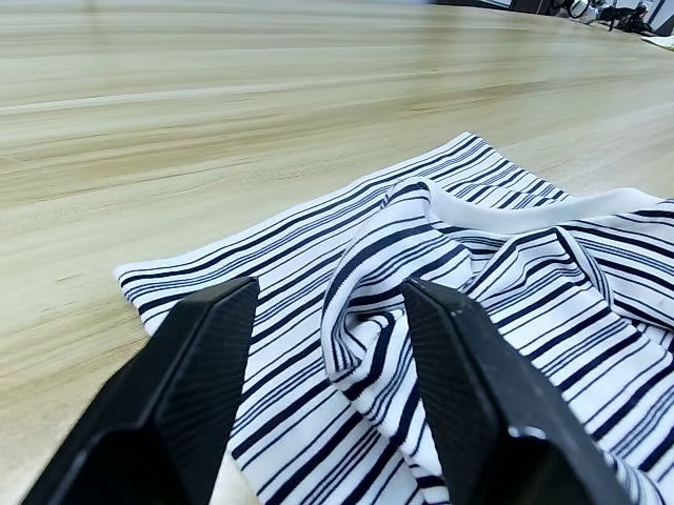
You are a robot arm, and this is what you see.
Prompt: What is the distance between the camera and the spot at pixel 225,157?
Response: 9.4 inches or so.

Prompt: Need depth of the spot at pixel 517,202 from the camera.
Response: Around 9.6 inches.

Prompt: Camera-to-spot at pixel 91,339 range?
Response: It's 5.2 inches away.

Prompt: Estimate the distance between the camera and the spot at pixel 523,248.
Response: Roughly 6.9 inches.

